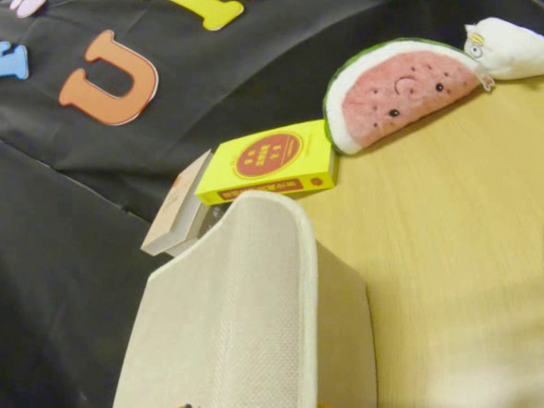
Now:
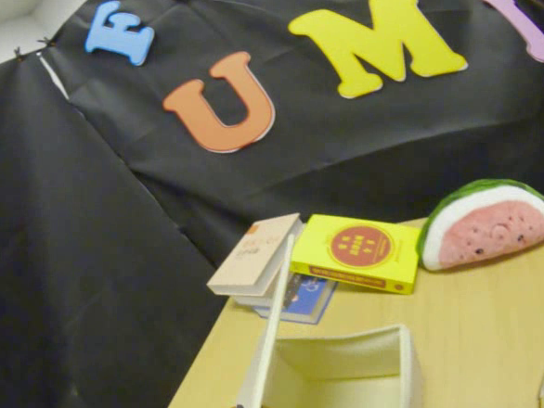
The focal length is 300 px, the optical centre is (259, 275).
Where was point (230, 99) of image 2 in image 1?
[113, 73]
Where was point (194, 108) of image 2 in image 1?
[85, 93]
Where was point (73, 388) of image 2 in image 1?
[81, 394]
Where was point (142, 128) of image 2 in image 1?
[51, 129]
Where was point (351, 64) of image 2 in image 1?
[205, 1]
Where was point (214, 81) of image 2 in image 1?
[92, 64]
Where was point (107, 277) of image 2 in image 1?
[69, 275]
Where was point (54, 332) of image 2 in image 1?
[40, 341]
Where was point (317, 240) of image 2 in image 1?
[222, 165]
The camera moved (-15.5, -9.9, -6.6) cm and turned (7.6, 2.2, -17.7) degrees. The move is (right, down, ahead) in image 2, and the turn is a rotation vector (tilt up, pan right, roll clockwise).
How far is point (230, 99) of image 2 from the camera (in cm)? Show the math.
Match in image 1: (113, 73)
Lens distortion: too large to triangulate
Depth by eye: about 72.2 cm
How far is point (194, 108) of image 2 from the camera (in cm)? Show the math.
Match in image 1: (85, 93)
Lens distortion: too large to triangulate
Depth by eye: about 77.4 cm
